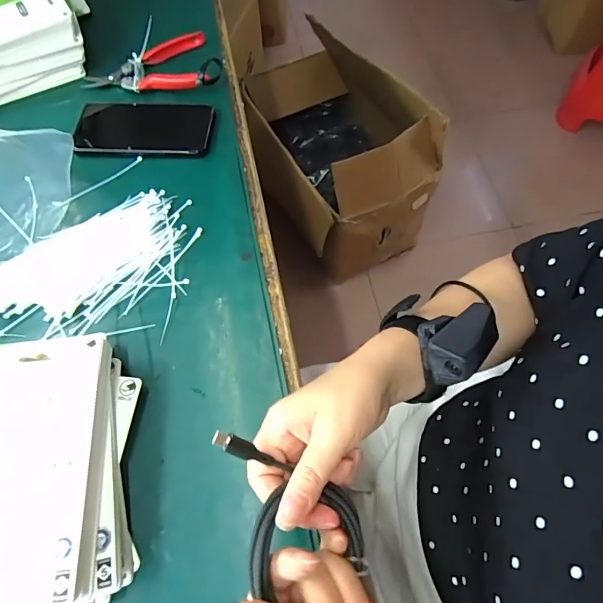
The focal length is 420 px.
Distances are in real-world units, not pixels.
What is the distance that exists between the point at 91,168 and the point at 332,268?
805 millimetres

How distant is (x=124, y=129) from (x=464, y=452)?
49.4 cm

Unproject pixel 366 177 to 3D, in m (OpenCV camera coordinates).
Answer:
(0.146, -0.278, 0.932)

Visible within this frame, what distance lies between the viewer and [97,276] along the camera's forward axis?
40.4 centimetres

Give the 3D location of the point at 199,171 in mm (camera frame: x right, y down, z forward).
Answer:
(-114, -145, 462)

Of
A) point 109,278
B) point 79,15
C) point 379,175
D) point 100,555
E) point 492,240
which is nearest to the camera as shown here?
point 100,555

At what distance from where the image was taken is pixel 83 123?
48.1 cm

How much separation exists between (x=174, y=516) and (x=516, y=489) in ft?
0.794

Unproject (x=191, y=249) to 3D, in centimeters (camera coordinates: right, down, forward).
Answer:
(-11.1, -5.2, 41.8)

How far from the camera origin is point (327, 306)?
1205 mm

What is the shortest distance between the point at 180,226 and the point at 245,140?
0.133m

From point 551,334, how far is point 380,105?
1.001 meters

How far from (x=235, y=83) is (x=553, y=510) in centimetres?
53.5

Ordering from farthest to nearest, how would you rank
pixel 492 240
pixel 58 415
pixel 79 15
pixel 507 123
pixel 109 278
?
pixel 507 123 > pixel 492 240 > pixel 79 15 > pixel 109 278 > pixel 58 415

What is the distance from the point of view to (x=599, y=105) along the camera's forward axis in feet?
4.546

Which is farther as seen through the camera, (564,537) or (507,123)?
(507,123)

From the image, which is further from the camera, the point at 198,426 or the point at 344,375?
the point at 198,426

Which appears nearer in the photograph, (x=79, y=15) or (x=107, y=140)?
(x=107, y=140)

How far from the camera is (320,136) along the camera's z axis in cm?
130.4

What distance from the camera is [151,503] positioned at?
32.0 centimetres

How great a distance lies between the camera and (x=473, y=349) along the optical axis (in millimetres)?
272

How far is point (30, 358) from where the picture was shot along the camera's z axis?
0.331 metres

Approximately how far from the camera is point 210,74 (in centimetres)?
51.2
